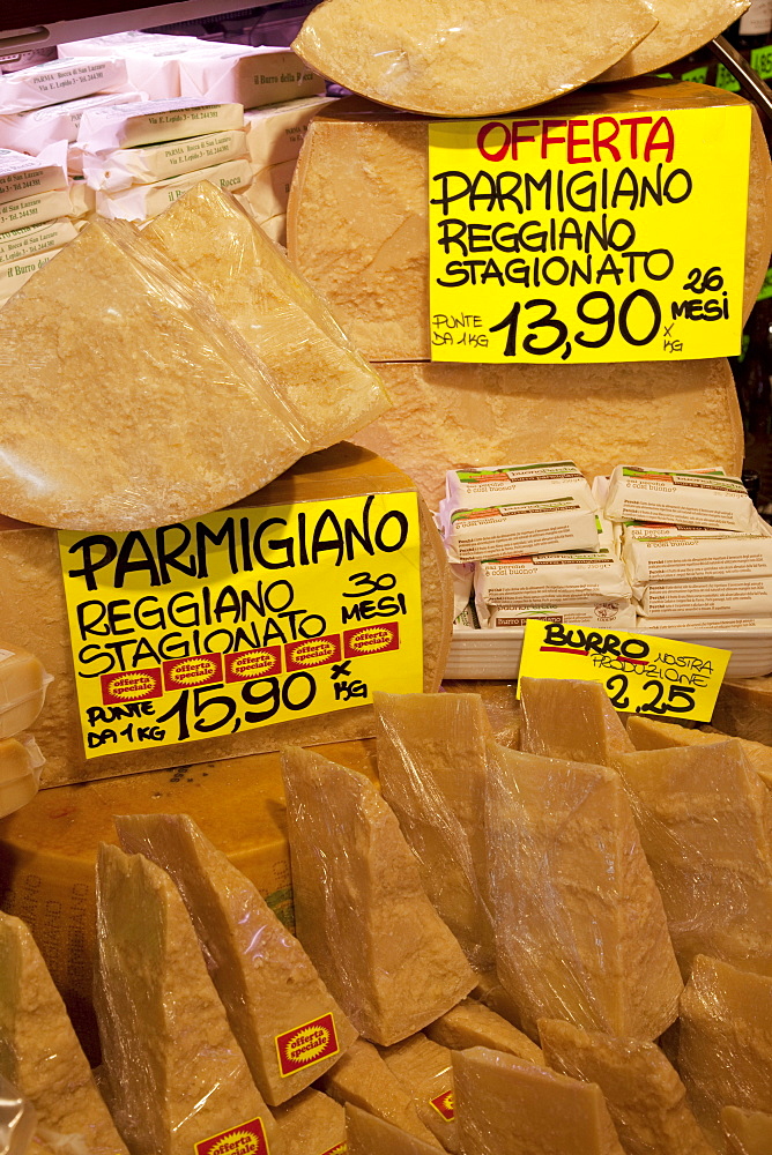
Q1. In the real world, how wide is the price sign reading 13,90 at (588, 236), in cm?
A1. 23.7 centimetres.

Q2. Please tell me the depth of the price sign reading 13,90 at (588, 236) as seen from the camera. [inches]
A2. 50.8 inches.

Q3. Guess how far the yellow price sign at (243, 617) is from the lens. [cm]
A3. 111.2 centimetres.

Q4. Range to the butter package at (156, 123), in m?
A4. 1.407 metres.

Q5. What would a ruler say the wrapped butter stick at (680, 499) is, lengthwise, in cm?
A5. 11.0 centimetres.

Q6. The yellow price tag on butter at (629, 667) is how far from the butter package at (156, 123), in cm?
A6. 59.5 centimetres.

